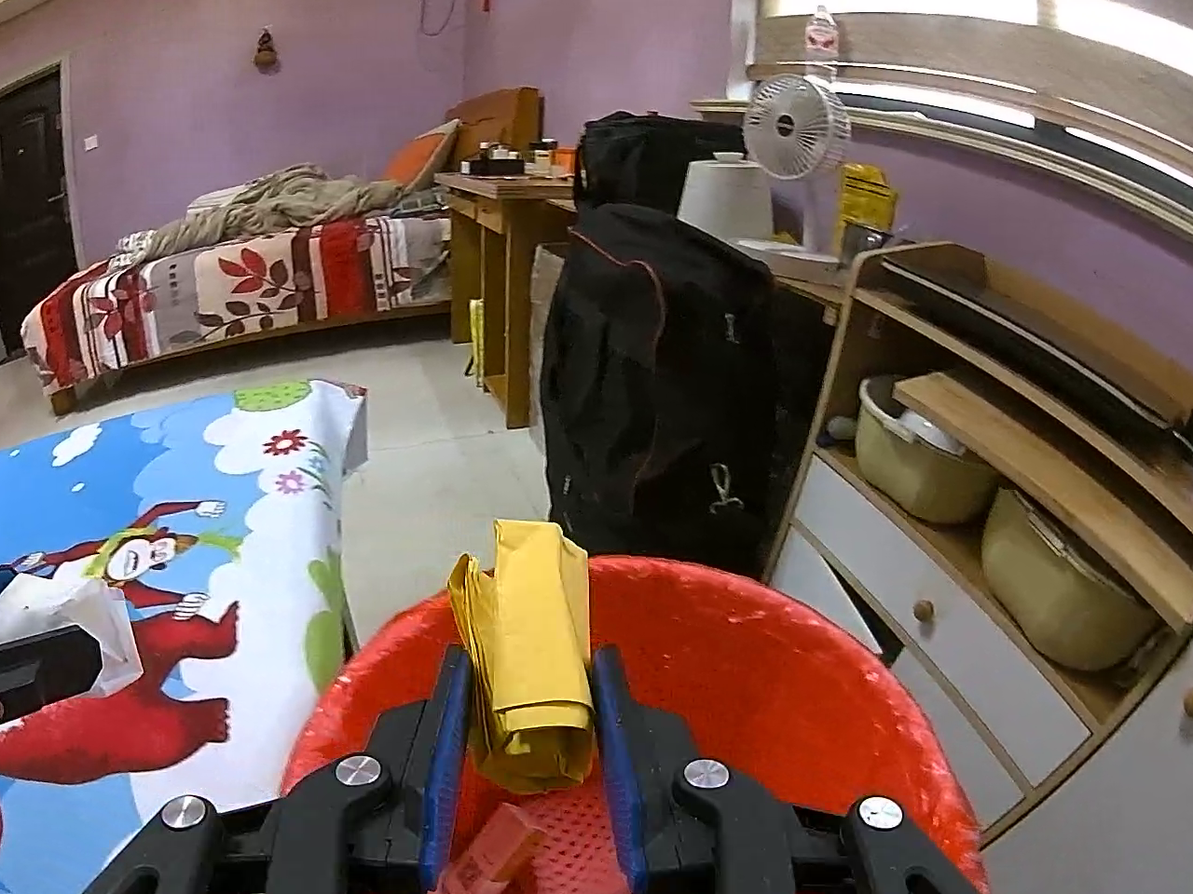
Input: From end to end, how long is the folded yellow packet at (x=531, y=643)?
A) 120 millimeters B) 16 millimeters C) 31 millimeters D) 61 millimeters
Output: D
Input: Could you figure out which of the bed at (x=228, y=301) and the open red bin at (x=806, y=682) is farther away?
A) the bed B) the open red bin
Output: A
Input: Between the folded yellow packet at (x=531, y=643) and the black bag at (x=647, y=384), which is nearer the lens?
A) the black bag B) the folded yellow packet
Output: B
